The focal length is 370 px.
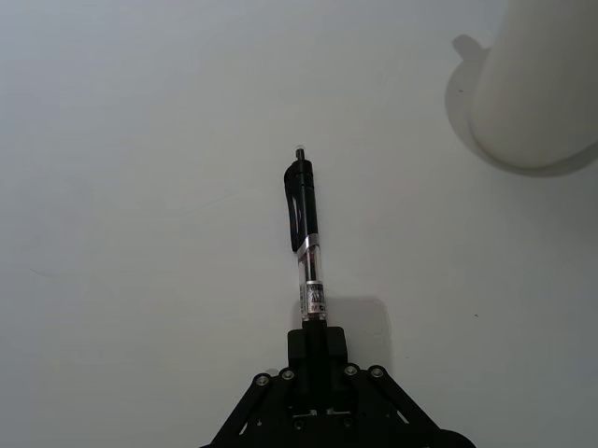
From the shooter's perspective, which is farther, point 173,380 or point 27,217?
point 27,217

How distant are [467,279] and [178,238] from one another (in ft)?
0.502

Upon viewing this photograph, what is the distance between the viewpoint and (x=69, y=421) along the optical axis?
0.171 m

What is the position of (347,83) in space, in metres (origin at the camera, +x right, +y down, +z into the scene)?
(0.029, -0.083, 0.226)

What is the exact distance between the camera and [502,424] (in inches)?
6.64

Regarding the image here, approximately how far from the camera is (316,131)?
0.216 m

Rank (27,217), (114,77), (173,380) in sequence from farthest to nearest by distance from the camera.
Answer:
(114,77)
(27,217)
(173,380)

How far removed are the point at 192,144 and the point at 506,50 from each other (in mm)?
165

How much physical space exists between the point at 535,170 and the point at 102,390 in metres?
0.256

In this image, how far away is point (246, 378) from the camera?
176mm

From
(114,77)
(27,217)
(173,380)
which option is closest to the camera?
(173,380)

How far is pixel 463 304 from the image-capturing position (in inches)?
7.29

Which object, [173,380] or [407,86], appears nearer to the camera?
[173,380]

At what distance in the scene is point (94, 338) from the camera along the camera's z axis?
182mm

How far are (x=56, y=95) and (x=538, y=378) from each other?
31.1 cm

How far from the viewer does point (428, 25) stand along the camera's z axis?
239 mm

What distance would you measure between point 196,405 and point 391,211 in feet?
0.452

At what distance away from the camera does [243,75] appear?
0.228 meters

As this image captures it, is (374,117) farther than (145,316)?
Yes

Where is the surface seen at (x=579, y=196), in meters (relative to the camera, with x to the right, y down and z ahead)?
(0.154, -0.012, 0.201)

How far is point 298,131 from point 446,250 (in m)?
0.106

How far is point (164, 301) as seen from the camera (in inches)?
7.38

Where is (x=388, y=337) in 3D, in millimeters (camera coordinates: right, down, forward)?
(43, 58, 180)
